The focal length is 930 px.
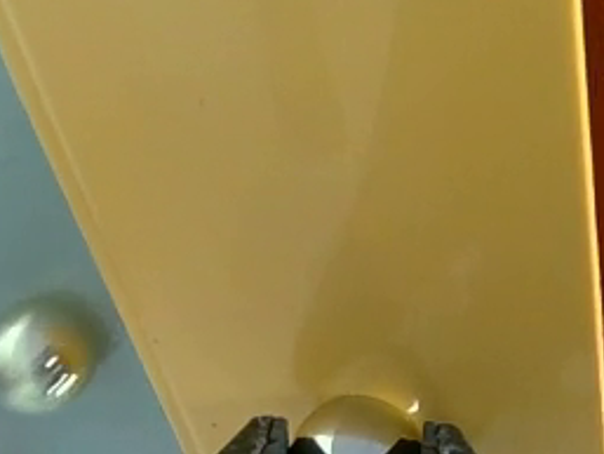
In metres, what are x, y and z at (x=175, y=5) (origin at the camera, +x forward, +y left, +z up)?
(0.130, 0.017, 0.029)

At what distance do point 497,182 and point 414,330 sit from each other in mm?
29

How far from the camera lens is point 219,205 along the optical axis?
14.3 centimetres

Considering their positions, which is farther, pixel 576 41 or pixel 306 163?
pixel 306 163

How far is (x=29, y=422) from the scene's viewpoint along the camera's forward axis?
27.0 cm

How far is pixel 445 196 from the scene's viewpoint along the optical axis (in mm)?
129

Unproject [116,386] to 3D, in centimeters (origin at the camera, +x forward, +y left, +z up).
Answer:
(30.5, 6.0, -5.3)

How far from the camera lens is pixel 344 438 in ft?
0.464

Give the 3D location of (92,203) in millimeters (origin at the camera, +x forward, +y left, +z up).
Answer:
(152, 33, 3)

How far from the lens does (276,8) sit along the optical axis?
0.125 meters

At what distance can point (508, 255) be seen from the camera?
0.426ft

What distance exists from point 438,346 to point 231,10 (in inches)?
2.27

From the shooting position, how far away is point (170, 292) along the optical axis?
6.10 inches

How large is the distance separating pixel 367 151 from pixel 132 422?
0.684 ft

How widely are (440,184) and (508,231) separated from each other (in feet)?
0.038

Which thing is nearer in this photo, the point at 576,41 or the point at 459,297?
the point at 576,41

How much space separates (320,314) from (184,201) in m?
0.027

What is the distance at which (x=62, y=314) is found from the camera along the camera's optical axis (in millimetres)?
283

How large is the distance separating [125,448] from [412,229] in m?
0.205

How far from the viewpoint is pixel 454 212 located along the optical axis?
0.424 ft
